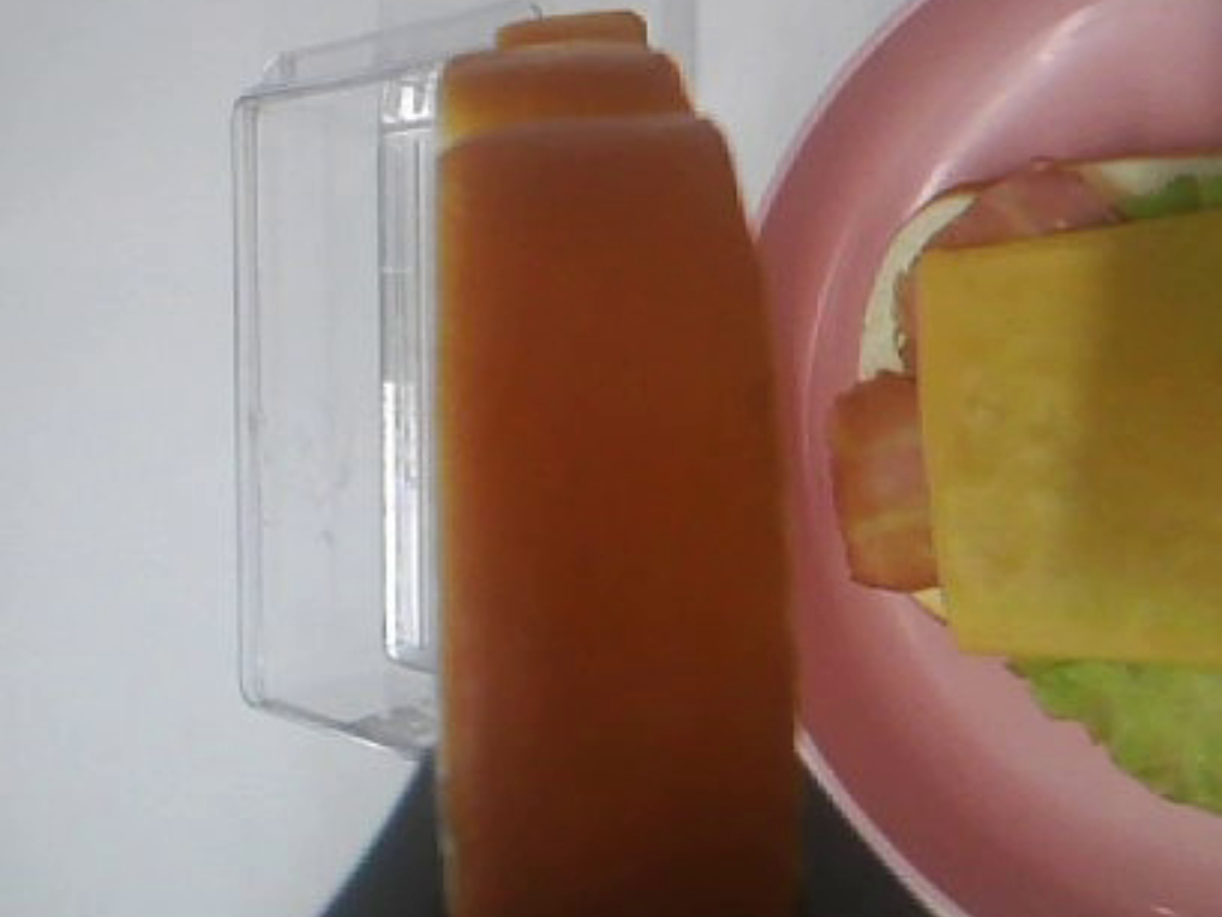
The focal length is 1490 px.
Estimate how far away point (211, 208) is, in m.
0.560
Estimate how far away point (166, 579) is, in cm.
59.7
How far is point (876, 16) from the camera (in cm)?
34.9
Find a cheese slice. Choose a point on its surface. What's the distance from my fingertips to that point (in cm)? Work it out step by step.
Where the fingertips would meet: pixel (576, 840), depth ≈ 12.0 cm
Cheese slice: pixel (1169, 459), depth ≈ 26.5 cm
Forward = object depth − fingertip depth = 26.5 − 12.0 = 14.5 cm
Right of the fingertips ≈ 10.5 cm
Down from the fingertips ≈ -3.0 cm
Distance = √(forward² + right² + down²) = √(14.5² + 10.5² + (-3.0)²) = 18.2 cm
